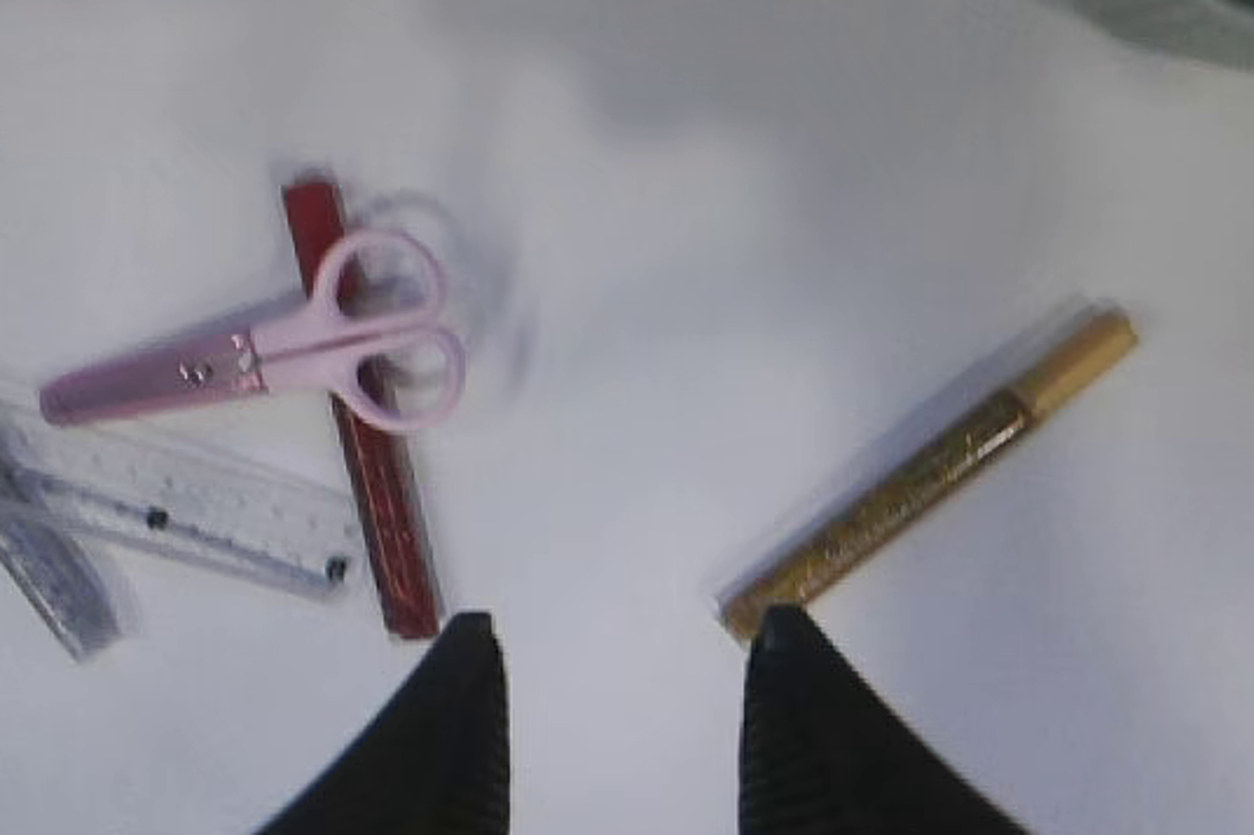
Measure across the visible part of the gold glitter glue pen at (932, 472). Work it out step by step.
Real span ≈ 12.9 cm
Opposite edges: (730, 630), (1128, 320)
Apparent span = √((1128 - 730)² + (630 - 320)²) = 504 px
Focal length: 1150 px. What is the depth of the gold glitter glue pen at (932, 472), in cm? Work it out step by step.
Depth = focal length · real span / apparent span = 1150 · 12.9 / 504 = 29.4 cm
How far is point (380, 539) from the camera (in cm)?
30.9
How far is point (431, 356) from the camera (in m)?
0.313
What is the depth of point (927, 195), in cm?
29.8
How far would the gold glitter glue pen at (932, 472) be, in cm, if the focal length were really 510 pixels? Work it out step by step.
Depth = focal length · real span / apparent span = 510 · 12.9 / 504 = 13.1 cm
